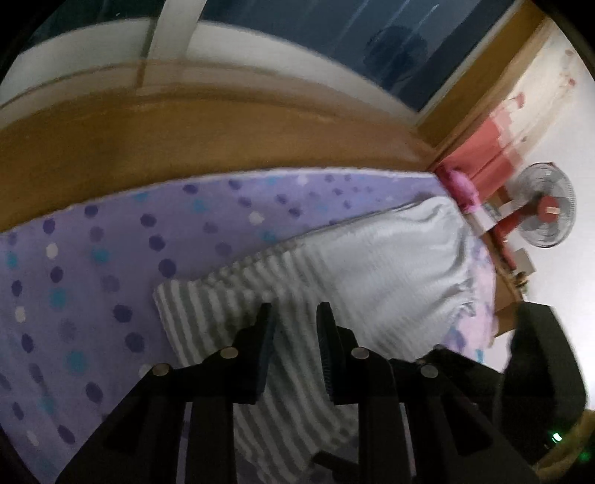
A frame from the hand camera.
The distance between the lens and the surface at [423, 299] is 9.6 inches.
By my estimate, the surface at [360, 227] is 9.8 inches from the camera.
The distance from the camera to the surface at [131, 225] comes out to 5.2 inches.
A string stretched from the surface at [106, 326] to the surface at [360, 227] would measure 9.8 inches.
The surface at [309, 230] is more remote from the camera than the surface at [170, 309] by 3.8 inches.
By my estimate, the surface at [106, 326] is 3.7 inches from the camera.
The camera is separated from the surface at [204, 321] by 4.9 inches.
